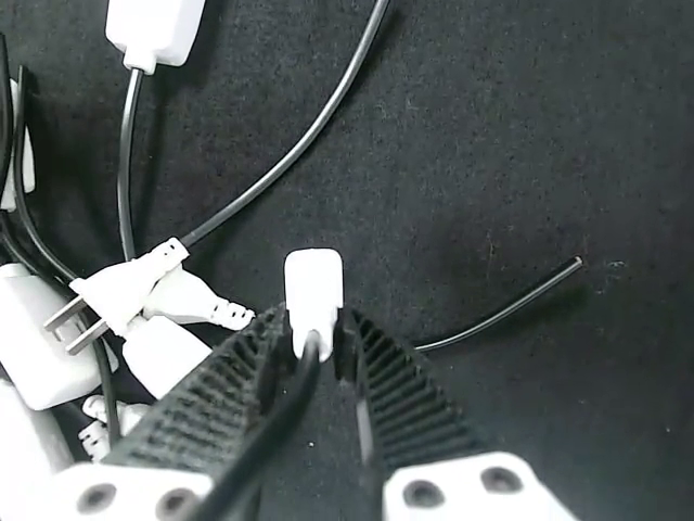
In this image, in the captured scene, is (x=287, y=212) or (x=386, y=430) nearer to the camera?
(x=386, y=430)

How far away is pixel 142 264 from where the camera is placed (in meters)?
0.180

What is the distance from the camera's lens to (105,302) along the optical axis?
0.170 meters

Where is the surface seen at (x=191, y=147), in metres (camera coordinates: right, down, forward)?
(-0.061, -0.043, 0.201)

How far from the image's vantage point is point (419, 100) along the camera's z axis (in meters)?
0.191

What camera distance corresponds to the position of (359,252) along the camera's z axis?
189 mm

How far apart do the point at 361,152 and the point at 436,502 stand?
0.140 m

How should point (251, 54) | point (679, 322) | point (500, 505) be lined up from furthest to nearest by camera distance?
point (251, 54) → point (679, 322) → point (500, 505)

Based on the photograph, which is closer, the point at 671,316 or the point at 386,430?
the point at 386,430

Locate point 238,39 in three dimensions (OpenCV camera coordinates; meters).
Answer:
(-0.042, -0.088, 0.202)

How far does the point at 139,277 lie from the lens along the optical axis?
17.7 cm

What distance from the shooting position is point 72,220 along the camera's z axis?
20.4cm

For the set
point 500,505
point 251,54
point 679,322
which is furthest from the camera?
point 251,54

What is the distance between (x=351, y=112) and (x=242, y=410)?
13.4 cm

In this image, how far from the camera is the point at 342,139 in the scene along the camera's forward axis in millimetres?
194

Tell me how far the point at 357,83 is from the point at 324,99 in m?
0.014

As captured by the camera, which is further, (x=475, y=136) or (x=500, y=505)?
(x=475, y=136)

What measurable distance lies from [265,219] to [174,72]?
73 millimetres

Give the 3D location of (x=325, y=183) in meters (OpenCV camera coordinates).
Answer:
(-0.006, -0.027, 0.193)

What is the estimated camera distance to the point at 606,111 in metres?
0.183

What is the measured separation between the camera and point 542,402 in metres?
0.177

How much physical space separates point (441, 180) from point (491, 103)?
35 millimetres

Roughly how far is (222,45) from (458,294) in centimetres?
13.8
